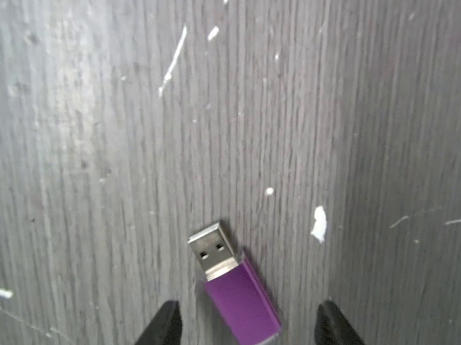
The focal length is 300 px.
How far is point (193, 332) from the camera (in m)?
0.113
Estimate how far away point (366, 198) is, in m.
0.107
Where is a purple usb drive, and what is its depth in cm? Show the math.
Position in the image: (235, 289)
Endpoints: (202, 230), (266, 343)
Size in the image = sqrt((266 - 202)^2 + (343 - 230)^2) = 130 px
Physical size ≈ 4.6 cm
Depth = focal length * physical size / size in the image = 300 * 4.6 / 130 = 10.6 cm
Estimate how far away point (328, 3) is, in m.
0.092
